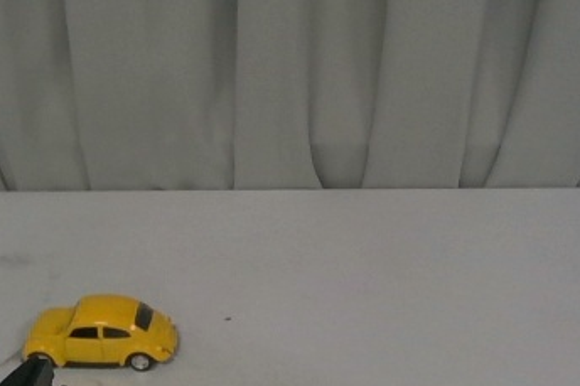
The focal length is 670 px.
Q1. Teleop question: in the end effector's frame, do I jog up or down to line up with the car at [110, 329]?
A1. down

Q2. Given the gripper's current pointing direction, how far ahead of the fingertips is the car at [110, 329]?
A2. approx. 26.1cm

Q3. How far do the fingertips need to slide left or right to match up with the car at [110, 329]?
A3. left 9.5cm

